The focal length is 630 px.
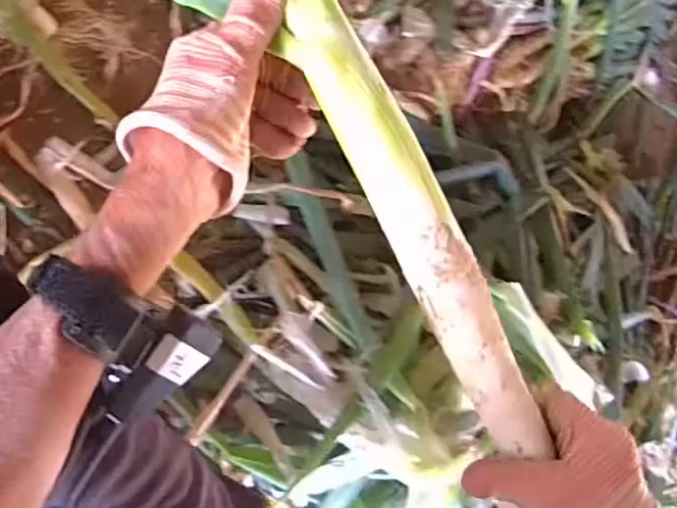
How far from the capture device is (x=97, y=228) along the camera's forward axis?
10.73 inches

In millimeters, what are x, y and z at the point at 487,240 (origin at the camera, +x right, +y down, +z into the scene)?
(214, -16, 885)

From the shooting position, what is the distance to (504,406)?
0.998 feet

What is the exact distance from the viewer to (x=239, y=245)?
77.4 cm

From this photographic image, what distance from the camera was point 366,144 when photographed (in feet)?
0.974

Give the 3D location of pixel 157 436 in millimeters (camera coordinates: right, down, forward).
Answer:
(-101, 108, 346)

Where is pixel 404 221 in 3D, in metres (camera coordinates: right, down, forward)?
(0.031, -0.015, 0.297)

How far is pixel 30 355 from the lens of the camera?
0.828 feet

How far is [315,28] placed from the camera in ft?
0.987

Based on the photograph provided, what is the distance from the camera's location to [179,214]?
0.289 metres

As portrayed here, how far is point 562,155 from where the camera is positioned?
1.108 m

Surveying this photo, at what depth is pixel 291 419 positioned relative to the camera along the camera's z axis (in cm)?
77.9
